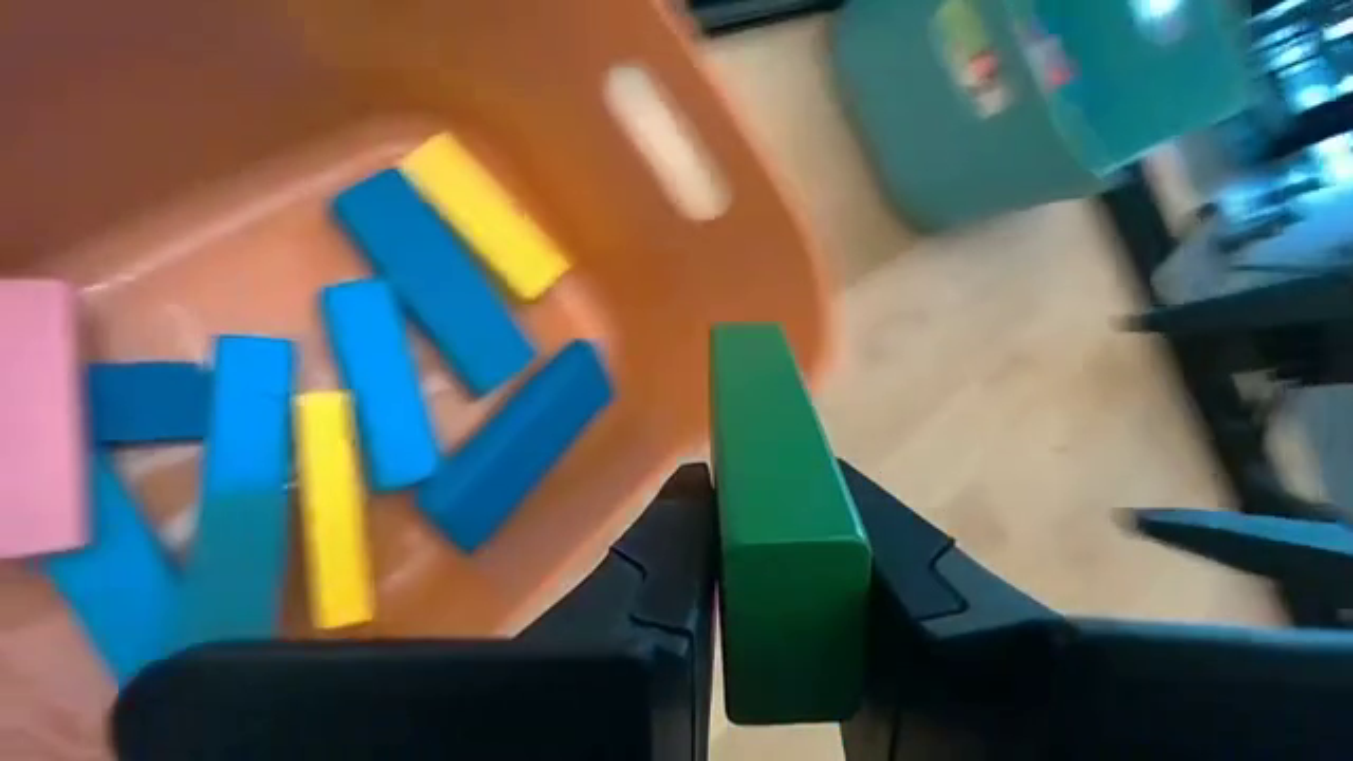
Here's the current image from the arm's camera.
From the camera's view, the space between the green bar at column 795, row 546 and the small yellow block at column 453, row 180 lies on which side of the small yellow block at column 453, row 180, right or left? right
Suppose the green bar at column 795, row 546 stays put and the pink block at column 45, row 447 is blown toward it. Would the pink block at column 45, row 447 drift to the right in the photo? yes
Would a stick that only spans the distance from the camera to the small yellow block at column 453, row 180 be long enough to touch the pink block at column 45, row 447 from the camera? yes
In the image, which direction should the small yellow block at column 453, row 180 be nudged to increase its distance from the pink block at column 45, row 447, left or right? right
